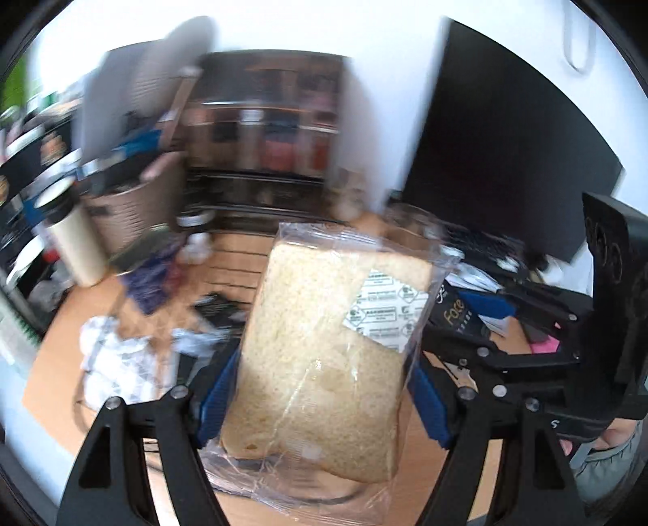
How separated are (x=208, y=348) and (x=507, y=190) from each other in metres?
0.508

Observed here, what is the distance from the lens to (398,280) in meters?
0.108

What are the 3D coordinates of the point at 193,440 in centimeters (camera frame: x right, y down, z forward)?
(-3.9, 5.1, 5.7)

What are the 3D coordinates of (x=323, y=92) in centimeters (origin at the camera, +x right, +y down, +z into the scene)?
(0.3, -27.5, 30.0)

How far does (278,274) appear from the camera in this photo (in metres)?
0.117

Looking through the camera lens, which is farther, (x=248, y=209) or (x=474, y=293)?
(x=248, y=209)

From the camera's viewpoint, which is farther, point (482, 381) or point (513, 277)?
point (513, 277)

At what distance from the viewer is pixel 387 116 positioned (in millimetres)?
400

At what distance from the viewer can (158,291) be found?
28.1cm

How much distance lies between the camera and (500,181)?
1.029 feet

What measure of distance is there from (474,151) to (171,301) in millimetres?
500

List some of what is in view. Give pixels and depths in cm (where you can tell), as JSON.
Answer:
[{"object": "clear plastic bag", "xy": [328, 348]}, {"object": "dark monitor", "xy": [506, 162], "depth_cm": 28.8}, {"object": "tissue pack", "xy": [452, 320], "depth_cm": 14.1}]

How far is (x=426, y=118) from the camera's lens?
273 mm

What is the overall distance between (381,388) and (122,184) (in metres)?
0.383

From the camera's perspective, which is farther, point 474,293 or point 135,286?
point 135,286

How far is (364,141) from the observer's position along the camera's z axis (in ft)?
1.447

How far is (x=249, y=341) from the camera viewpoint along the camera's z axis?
0.346ft

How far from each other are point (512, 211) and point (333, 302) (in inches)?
17.36
